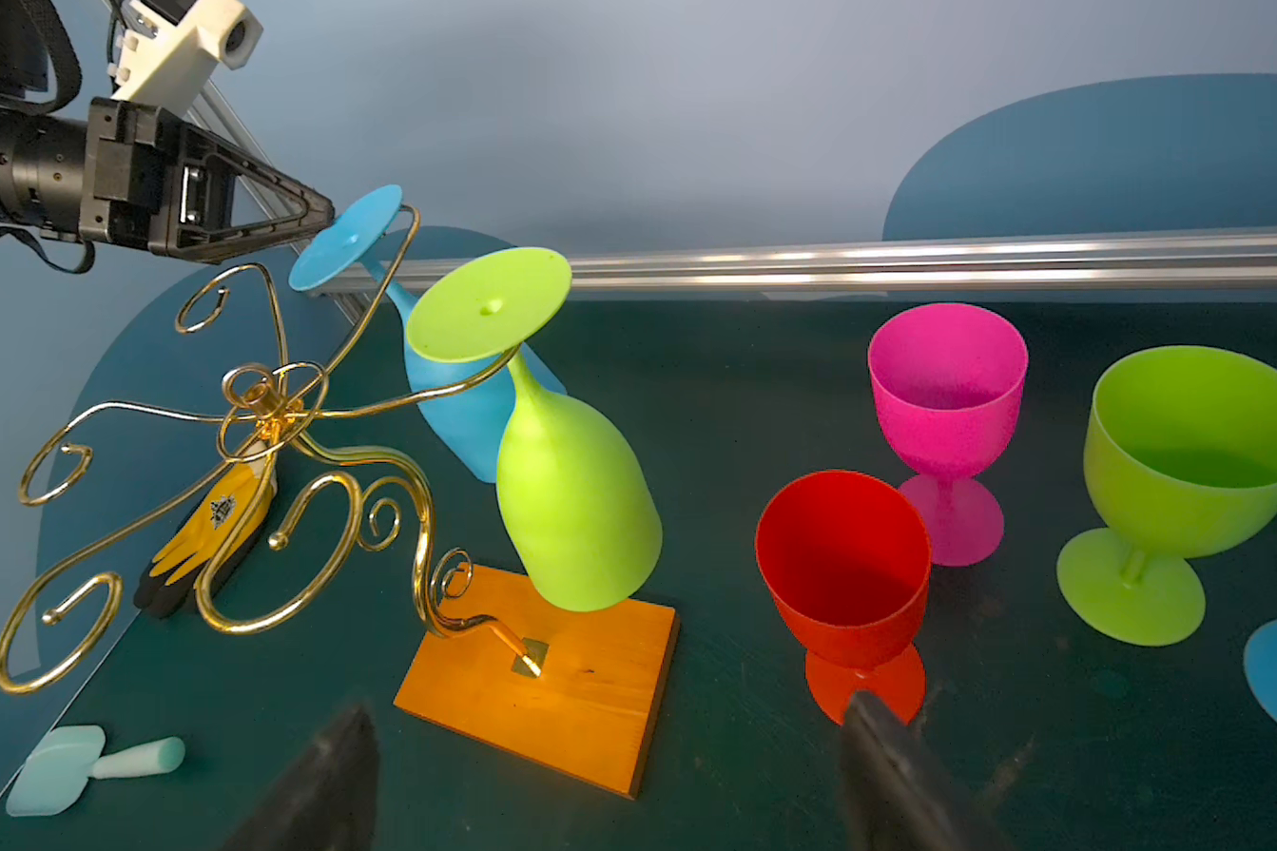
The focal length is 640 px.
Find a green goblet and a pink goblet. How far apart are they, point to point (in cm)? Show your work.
Green goblet: at (1207, 430), depth: about 34.0 cm
Pink goblet: at (946, 358), depth: about 41.8 cm
Offset across the image: about 10.3 cm
Depth offset = 41.8 - 34.0 = 7.8 cm
Distance = sqrt(offset across the image^2 + depth offset^2) = sqrt(10.3^2 + 7.8^2) = 12.9 cm
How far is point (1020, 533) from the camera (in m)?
0.459
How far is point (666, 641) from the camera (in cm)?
48.0
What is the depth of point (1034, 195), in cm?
53.3
